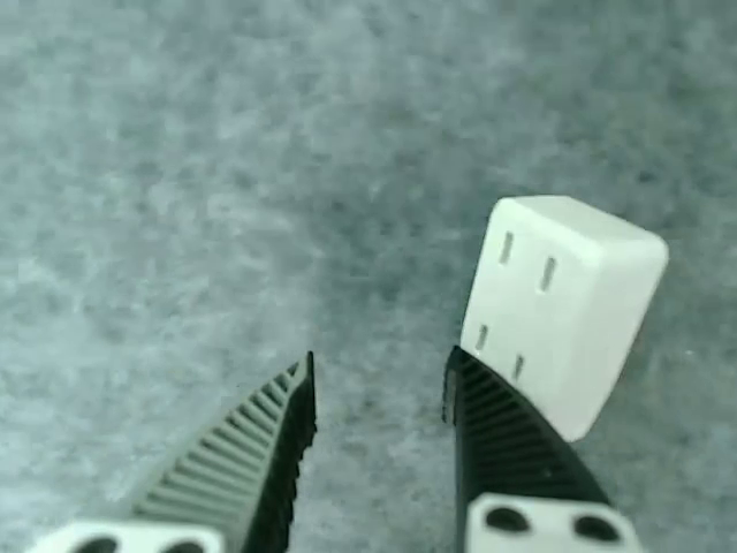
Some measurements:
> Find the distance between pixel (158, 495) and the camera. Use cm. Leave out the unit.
8.1
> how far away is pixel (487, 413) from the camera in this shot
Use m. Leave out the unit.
0.100
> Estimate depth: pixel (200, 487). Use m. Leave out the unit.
0.083
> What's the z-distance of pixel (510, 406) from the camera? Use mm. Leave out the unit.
102
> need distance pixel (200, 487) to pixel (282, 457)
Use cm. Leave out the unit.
1.6
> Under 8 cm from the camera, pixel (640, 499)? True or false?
False
